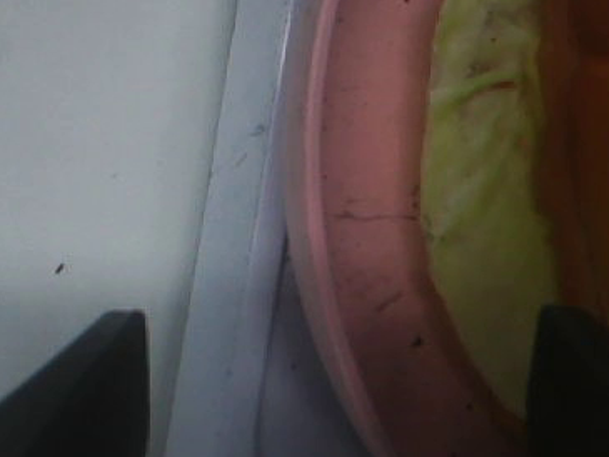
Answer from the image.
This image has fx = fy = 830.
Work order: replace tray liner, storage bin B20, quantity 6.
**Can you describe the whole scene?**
A pink, dish-like item with a curved rim fills much of the right side, with a yellow-green piece and something orange on it. A whitish surface with a few dark specks lies to the left, and dark gripper tips show at both lower corners. The image is dim and soft.

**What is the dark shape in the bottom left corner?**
It looks like one of the gripper's own fingers.

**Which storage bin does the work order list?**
The work order lists storage bin B20.

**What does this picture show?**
It shows a close, blurry view of a pink rounded object with a raised rim, holding something yellow-green, next to a pale surface.

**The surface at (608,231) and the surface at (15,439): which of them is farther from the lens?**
In terms of distance to the camera, between the surface at (608,231) and the surface at (15,439) the larger belongs to the surface at (608,231).

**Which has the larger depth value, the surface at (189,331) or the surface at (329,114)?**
As for the surface at (189,331) and the surface at (329,114), the farther away is the surface at (189,331).

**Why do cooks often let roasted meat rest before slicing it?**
Resting helps the meat hold on to more of its juices when it is cut.

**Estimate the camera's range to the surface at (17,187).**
The camera sees the surface at (17,187) at a depth of 0.201 metres.

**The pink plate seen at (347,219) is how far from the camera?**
The pink plate seen at (347,219) appears at a camera distance of 0.180 metres.

